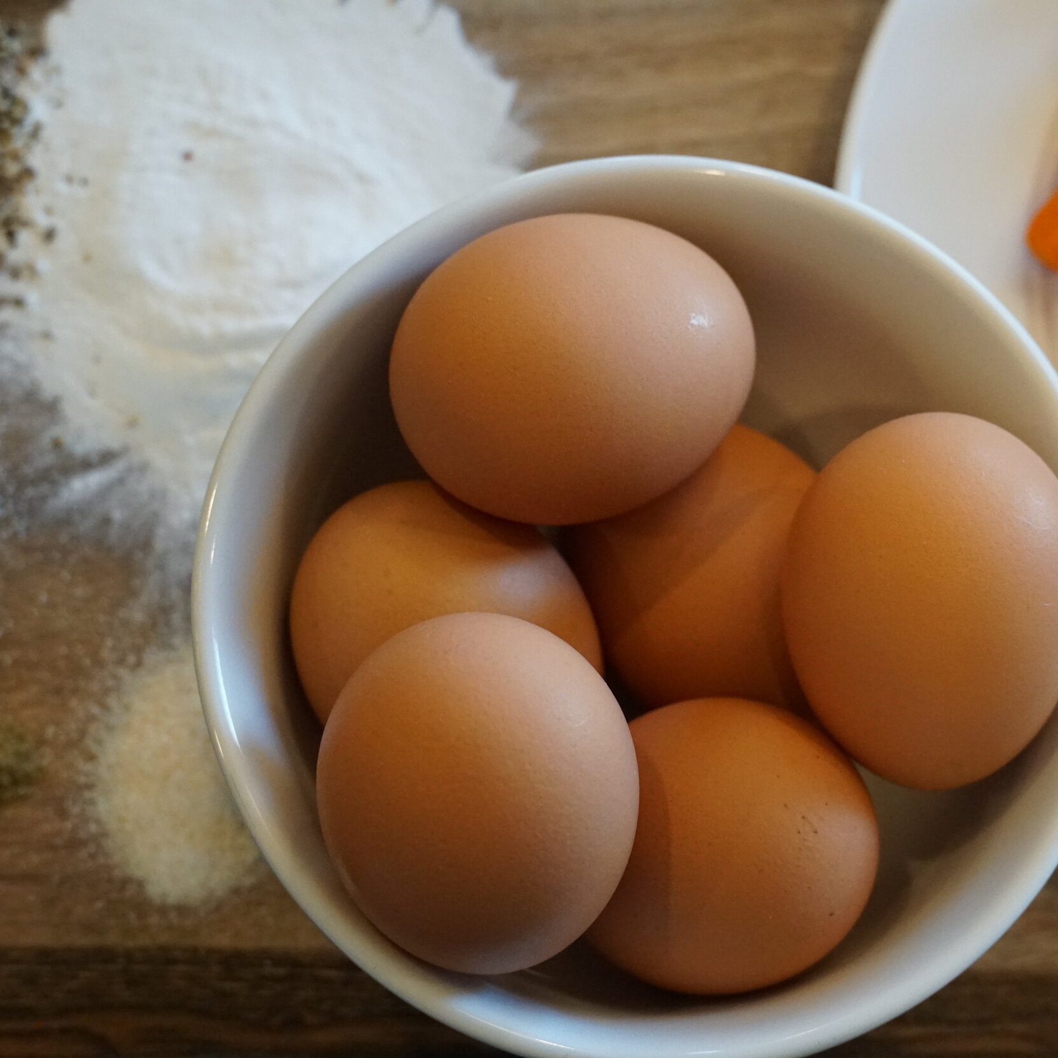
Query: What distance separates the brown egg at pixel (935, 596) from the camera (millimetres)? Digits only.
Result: 194
